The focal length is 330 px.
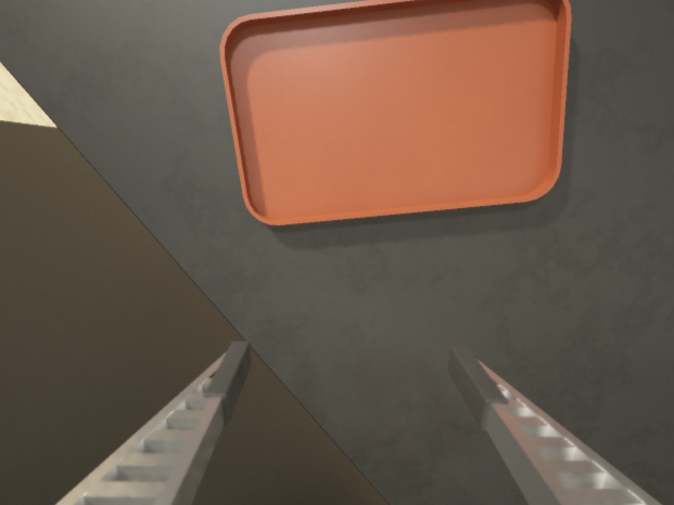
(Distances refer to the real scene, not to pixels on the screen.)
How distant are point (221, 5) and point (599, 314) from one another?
29.9 cm

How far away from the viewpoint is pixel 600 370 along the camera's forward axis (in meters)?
0.235

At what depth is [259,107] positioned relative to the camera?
0.189m

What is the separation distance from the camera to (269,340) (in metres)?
0.231

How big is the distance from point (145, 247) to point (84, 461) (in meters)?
0.458

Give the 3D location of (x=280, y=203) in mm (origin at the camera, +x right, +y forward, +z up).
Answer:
(-35, 203, 30)

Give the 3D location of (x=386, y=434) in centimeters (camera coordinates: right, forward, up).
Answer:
(3.7, 25.0, -13.6)

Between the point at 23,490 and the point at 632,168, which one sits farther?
the point at 23,490

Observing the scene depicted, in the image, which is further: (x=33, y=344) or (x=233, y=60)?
(x=33, y=344)

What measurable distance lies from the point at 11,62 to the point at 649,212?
386 mm

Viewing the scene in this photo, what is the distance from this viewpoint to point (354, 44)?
0.181 m

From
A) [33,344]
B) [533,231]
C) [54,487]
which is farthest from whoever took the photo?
[33,344]

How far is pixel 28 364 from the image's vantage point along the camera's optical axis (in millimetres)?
427

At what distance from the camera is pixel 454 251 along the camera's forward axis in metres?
0.213

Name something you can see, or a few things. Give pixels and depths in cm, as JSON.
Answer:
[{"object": "tray", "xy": [398, 103], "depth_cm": 18.8}]

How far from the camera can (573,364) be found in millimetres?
234

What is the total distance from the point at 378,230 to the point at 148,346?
1.875 ft

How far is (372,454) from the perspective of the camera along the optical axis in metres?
0.255
